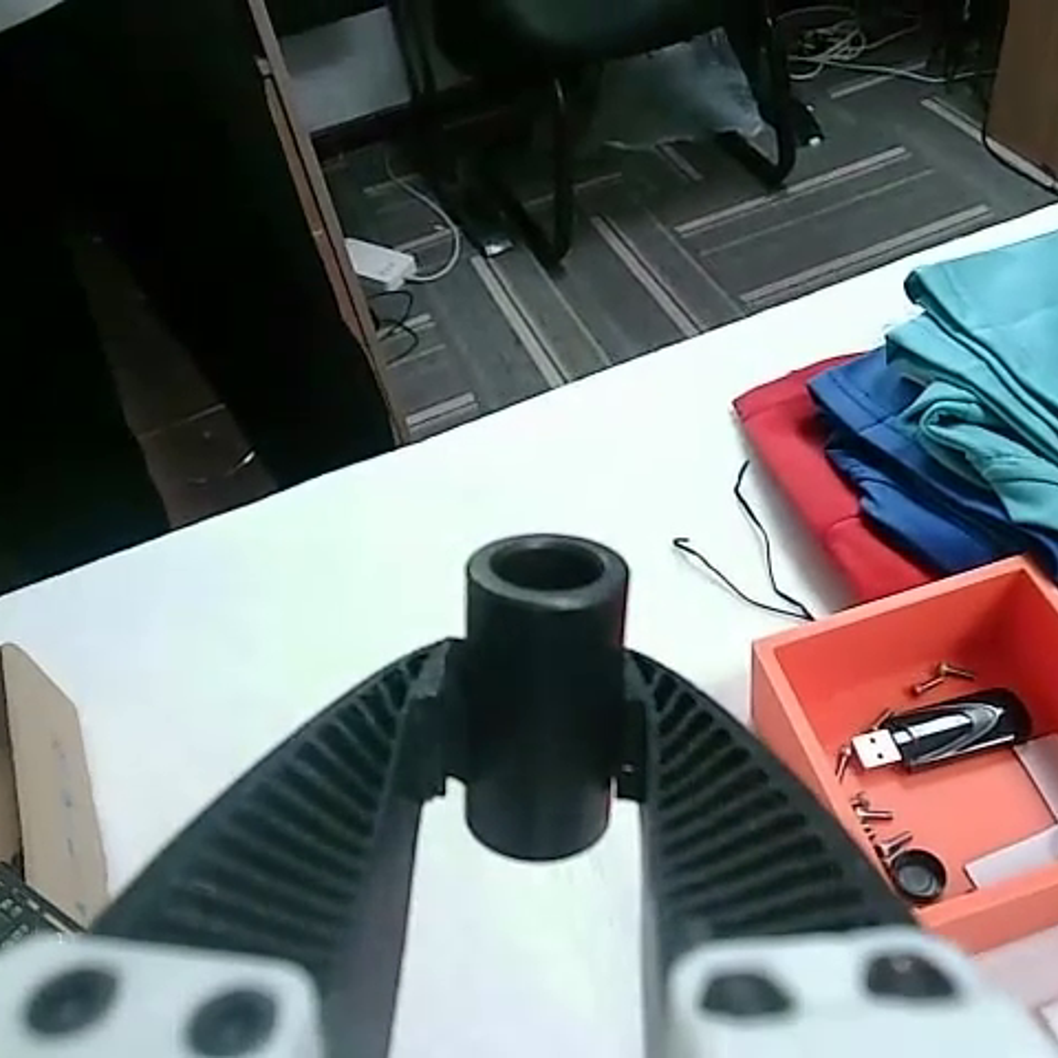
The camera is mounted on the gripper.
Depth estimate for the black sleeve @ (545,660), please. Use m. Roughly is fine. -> 0.12 m.
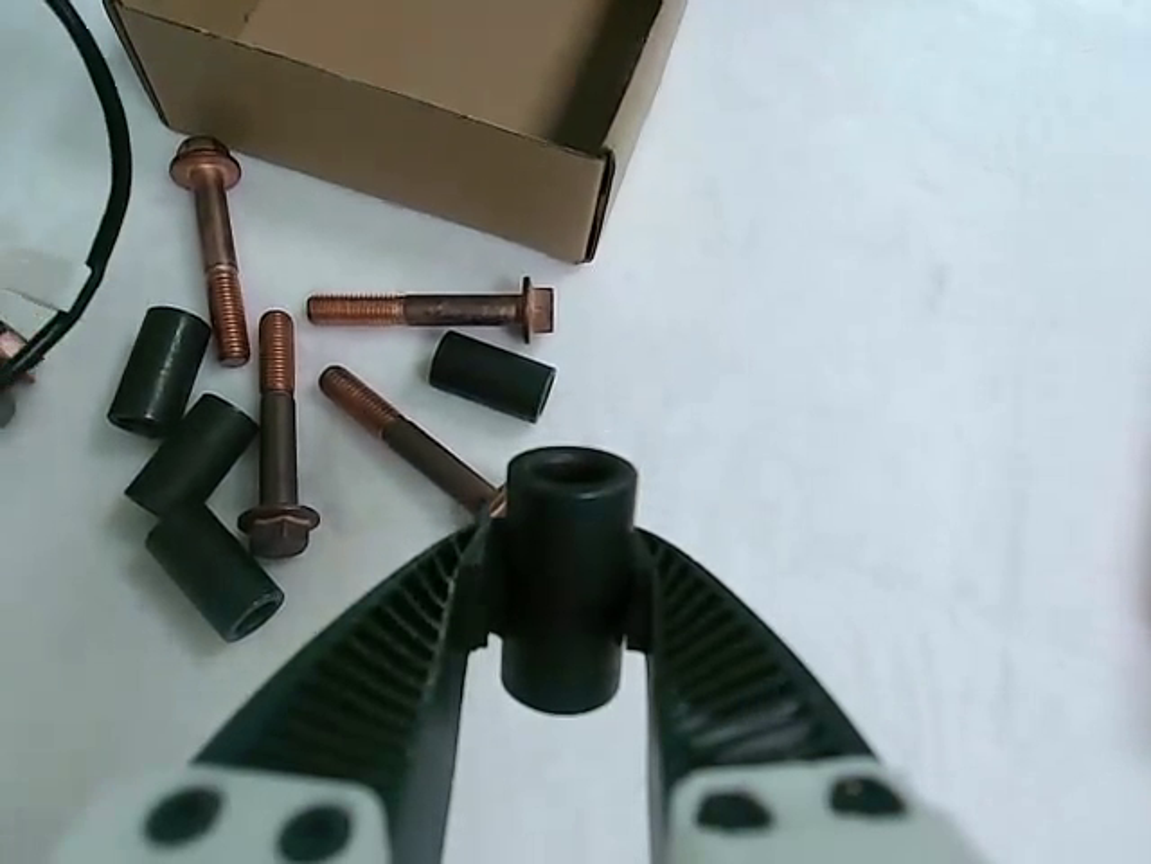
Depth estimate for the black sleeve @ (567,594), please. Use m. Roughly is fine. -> 0.13 m.
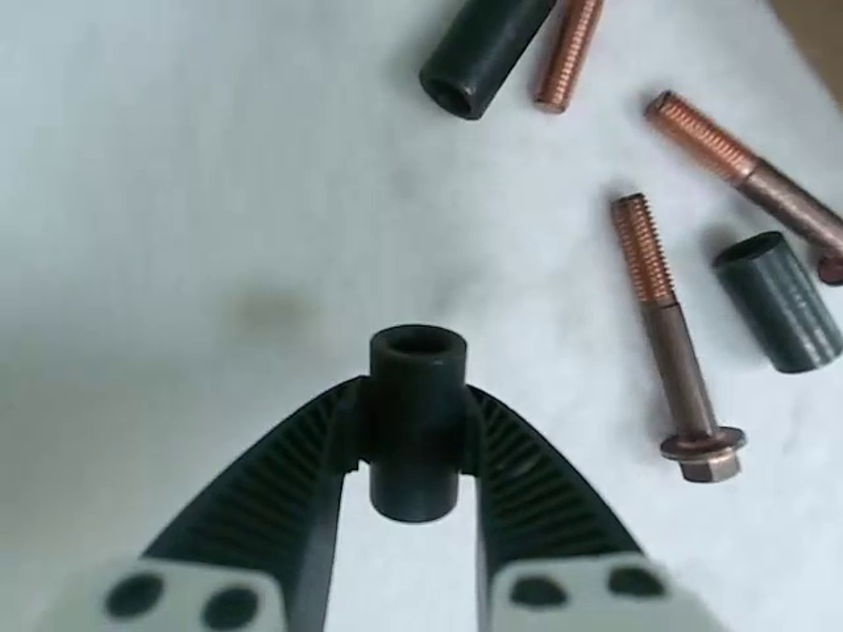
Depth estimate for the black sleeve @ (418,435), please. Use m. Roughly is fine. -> 0.12 m.
